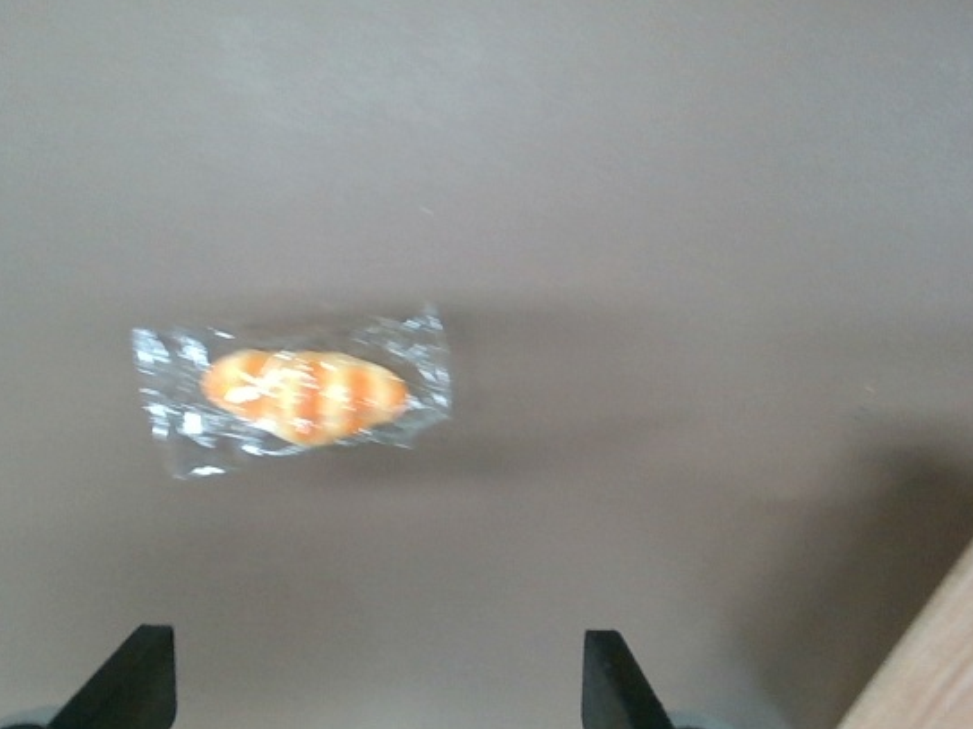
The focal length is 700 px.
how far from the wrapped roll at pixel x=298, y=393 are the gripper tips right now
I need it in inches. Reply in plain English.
Close to 11.7 inches.
